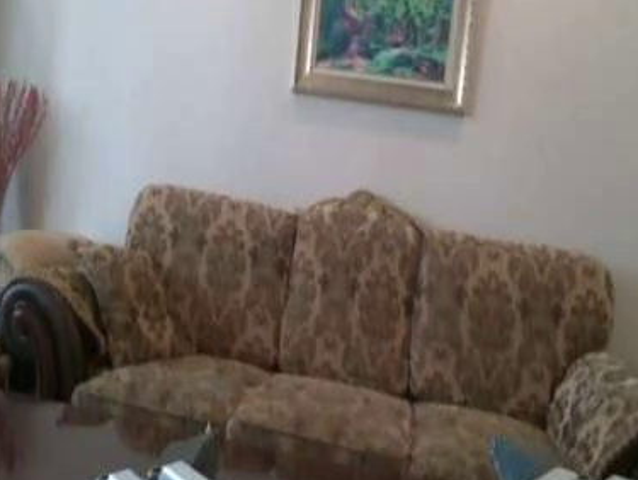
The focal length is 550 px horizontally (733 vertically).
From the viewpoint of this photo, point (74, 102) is 2.83 m away.
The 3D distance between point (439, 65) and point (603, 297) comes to 1.02 m.
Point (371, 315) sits 2.25 m from the camera.
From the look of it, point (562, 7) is 2.44 m from the camera.
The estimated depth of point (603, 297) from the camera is 2.11 m.
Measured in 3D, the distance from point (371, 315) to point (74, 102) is 1.75 m.
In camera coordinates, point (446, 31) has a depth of 2.51 m.
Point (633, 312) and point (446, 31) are 1.23 m apart.
